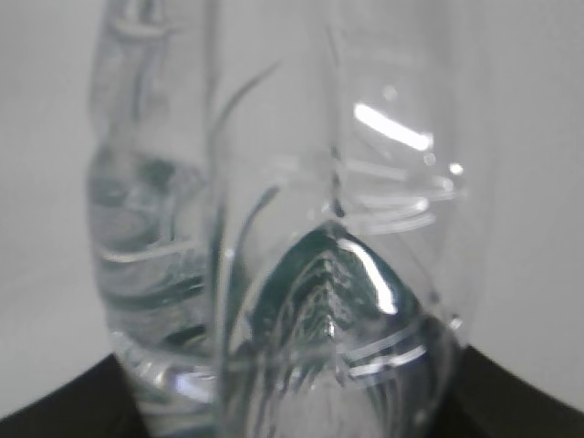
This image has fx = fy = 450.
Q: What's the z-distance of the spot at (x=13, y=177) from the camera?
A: about 0.226 metres
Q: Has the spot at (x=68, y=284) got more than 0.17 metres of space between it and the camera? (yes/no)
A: yes
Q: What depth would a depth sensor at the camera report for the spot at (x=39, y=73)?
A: about 0.234 metres
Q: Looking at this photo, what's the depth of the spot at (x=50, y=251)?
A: about 0.253 metres
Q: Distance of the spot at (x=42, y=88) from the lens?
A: about 0.236 metres
